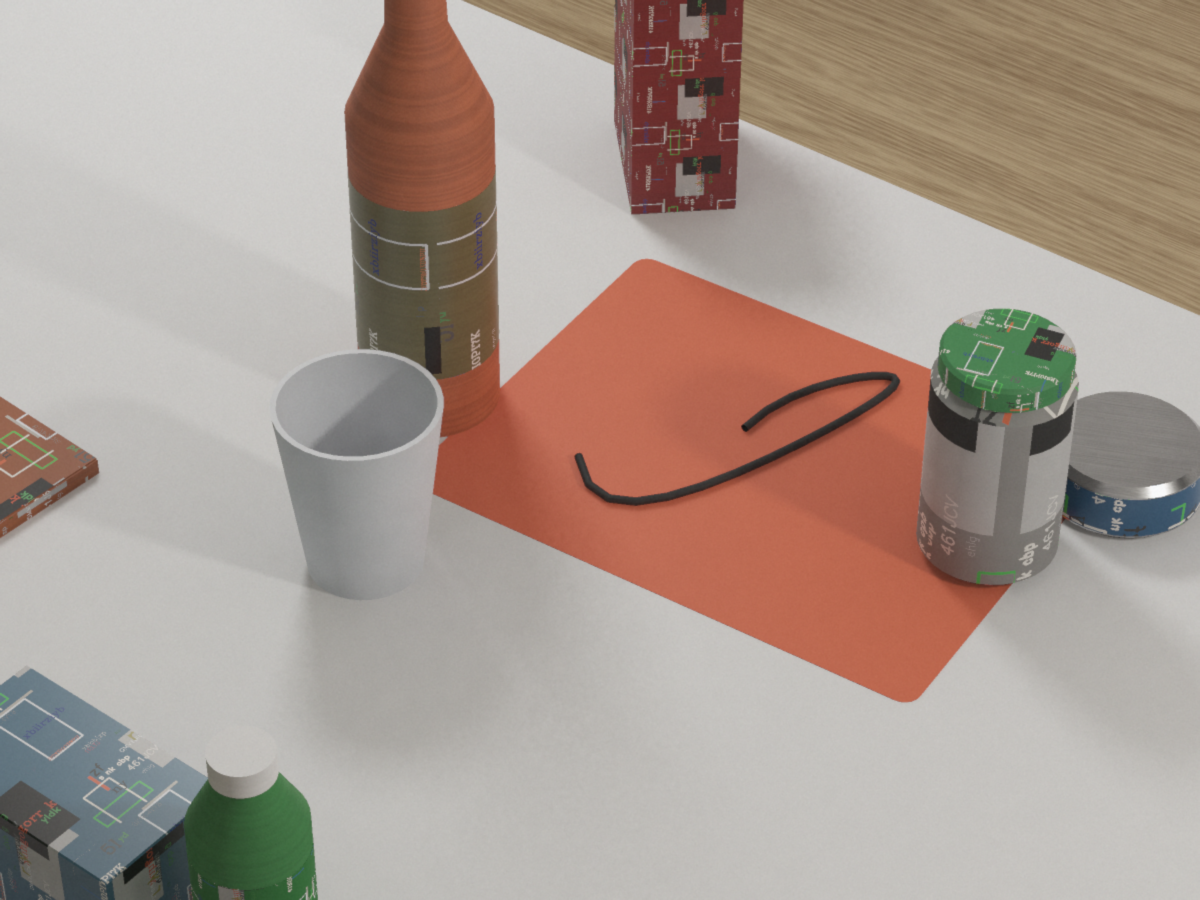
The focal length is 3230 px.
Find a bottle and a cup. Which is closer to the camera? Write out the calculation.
Bottle: pixel (249, 825), depth ~ 136.2 cm
Cup: pixel (360, 496), depth ~ 157.5 cm
Compare the depths: 136.2 < 157.5
Answer: bottle
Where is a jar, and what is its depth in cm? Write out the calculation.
Position in the image: (997, 446)
Edge pixels: (984, 584), (1011, 309)
Span in pixels = sqrt((1011 - 984)**2 + (584 - 309)**2) = 276 px
True span ~ 14.2 cm
Distance = focal length * true span / span in pixels = 3230 * 14.2 / 276 = 166.2 cm
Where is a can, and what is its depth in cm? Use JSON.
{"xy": [1132, 466], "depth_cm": 166.0}
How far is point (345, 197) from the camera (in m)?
1.89
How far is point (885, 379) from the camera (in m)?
1.76
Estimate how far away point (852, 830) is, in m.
1.51
